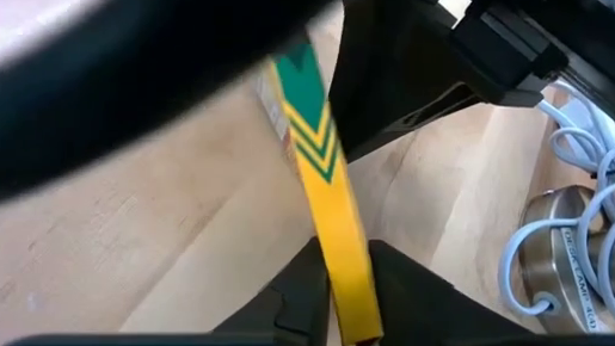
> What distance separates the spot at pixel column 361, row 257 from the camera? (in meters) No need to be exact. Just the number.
0.08
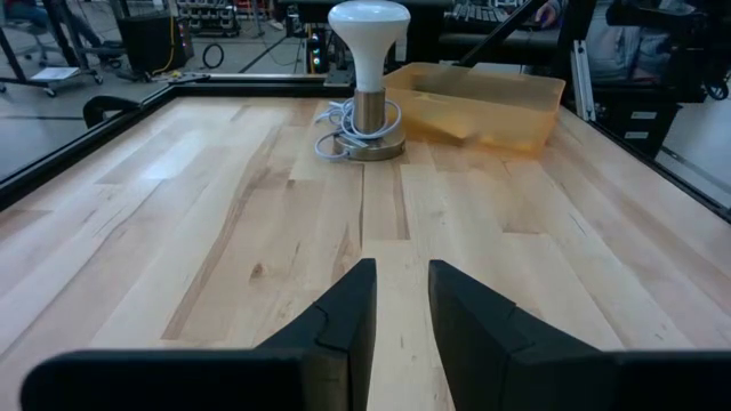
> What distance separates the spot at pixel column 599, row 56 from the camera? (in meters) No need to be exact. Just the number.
0.69
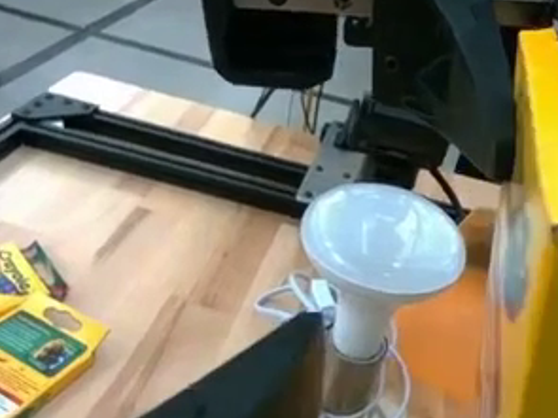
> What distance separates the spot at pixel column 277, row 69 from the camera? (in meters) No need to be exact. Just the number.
0.21
